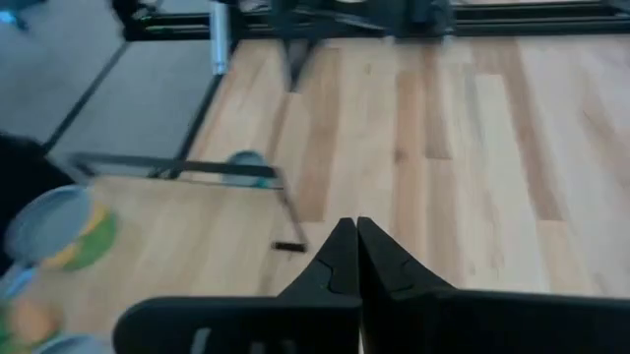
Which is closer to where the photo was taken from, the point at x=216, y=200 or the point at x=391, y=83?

point at x=216, y=200

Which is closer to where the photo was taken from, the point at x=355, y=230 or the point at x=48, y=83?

point at x=355, y=230

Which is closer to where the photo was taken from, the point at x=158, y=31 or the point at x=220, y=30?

point at x=220, y=30

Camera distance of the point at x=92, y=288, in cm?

25.0

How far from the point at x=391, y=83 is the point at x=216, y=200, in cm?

39.3

